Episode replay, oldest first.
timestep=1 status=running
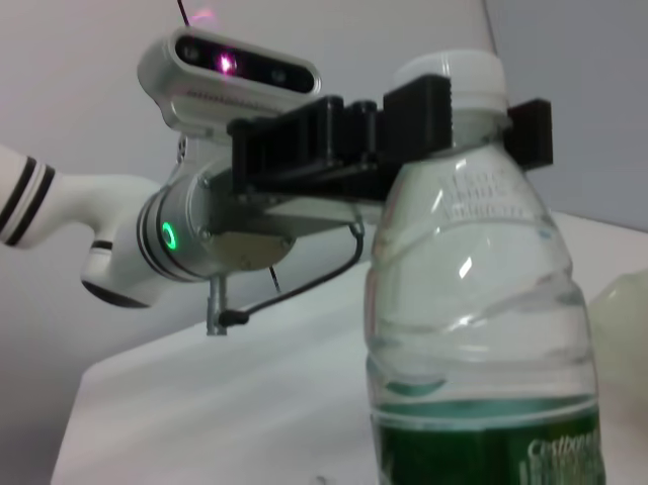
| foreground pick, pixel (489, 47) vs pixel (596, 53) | pixel (596, 53) |
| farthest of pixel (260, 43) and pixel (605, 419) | pixel (260, 43) |
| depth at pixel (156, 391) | 59.7cm |
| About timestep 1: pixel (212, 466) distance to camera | 44.6cm |
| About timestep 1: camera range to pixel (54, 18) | 67.4cm |
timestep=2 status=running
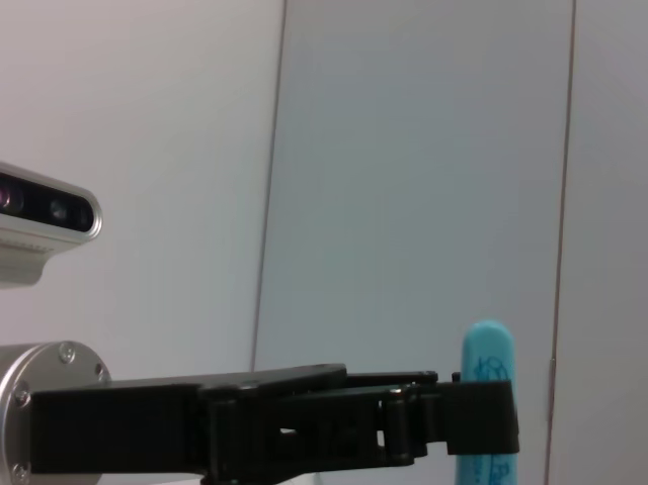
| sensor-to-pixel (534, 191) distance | 52.8cm |
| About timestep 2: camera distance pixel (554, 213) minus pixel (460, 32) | -9.9cm |
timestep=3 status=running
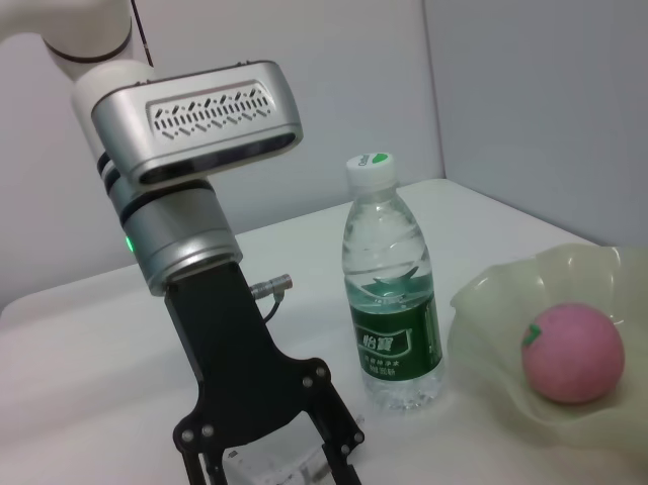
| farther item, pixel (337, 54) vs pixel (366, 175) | pixel (337, 54) |
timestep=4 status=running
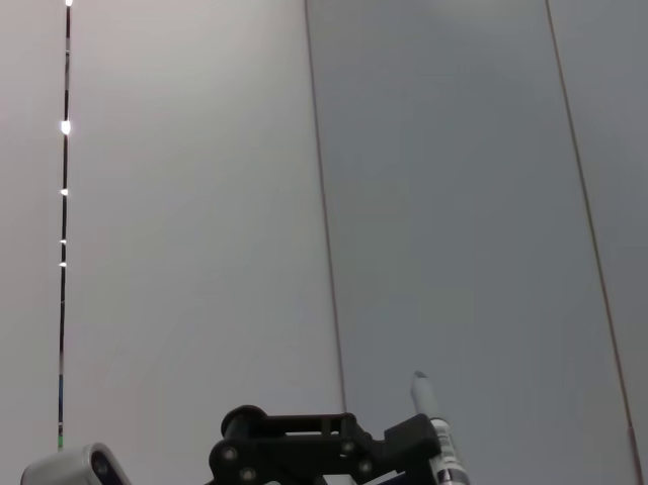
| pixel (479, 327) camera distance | 64.2cm |
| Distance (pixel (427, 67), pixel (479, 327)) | 32.1cm |
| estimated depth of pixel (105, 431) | 71.6cm |
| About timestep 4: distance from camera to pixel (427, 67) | 74.6cm |
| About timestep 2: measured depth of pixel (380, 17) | 69.9cm |
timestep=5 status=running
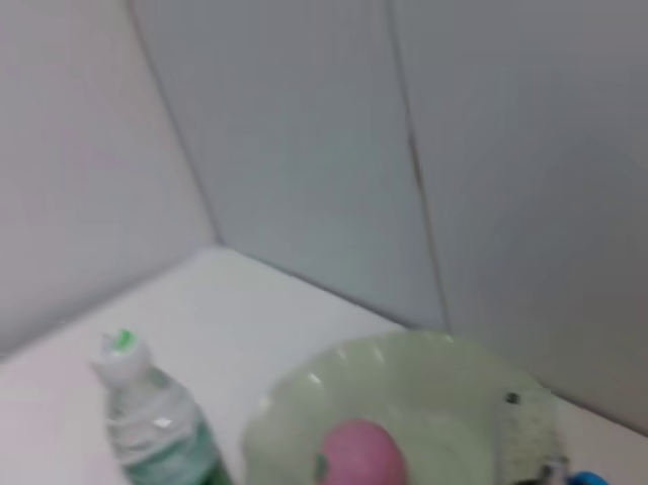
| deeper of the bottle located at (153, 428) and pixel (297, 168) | pixel (297, 168) |
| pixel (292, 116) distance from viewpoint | 58.3cm |
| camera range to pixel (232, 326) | 67.6cm |
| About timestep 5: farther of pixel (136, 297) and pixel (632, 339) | pixel (136, 297) |
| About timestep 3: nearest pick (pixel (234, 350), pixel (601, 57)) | pixel (234, 350) |
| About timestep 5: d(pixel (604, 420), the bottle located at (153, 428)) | 32.0cm |
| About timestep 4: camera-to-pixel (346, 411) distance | 83.6cm |
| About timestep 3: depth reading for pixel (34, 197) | 74.2cm |
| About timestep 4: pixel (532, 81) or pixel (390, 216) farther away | pixel (390, 216) |
